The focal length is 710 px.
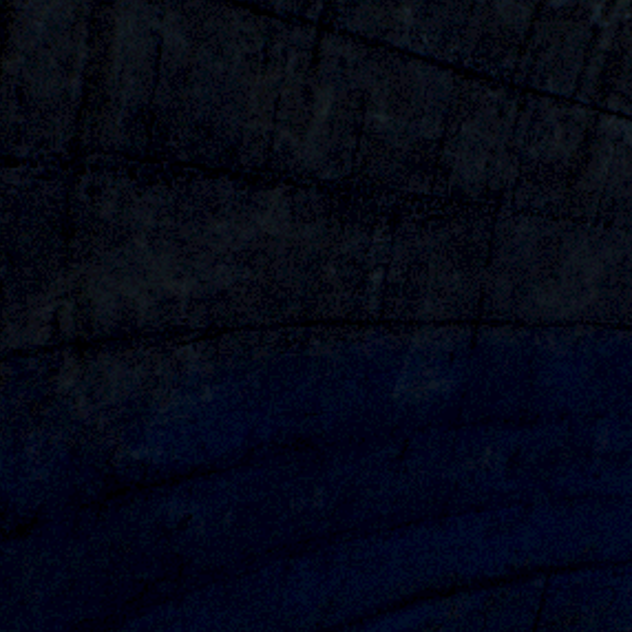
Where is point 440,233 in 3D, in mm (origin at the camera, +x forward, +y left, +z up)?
(1924, -354, 225)

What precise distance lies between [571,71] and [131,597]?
5.76 ft

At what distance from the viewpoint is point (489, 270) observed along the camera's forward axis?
2.05m

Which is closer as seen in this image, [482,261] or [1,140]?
[1,140]

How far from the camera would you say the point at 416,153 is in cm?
181

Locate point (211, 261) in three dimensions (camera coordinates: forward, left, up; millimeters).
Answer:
(1575, 205, 110)

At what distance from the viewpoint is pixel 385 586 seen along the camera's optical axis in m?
2.22

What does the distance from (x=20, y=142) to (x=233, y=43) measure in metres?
0.45

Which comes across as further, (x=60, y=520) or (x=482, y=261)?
(x=482, y=261)

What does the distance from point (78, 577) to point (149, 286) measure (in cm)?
63

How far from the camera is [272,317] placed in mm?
1718

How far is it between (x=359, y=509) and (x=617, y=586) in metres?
1.35

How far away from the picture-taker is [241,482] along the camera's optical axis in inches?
70.9

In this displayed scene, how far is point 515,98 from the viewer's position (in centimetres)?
190

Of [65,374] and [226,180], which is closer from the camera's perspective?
[65,374]

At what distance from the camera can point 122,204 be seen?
142 cm

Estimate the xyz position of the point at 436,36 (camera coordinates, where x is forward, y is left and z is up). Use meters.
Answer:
(1.71, -0.30, 0.67)

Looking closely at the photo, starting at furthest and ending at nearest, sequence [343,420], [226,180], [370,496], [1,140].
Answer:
[370,496] > [343,420] > [226,180] > [1,140]

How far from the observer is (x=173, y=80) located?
1412 millimetres

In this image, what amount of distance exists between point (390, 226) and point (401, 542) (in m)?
1.02

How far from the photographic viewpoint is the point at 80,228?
1.37 m

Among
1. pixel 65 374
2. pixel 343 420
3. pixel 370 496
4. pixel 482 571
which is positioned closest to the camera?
pixel 65 374

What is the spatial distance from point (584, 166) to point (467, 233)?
455 mm
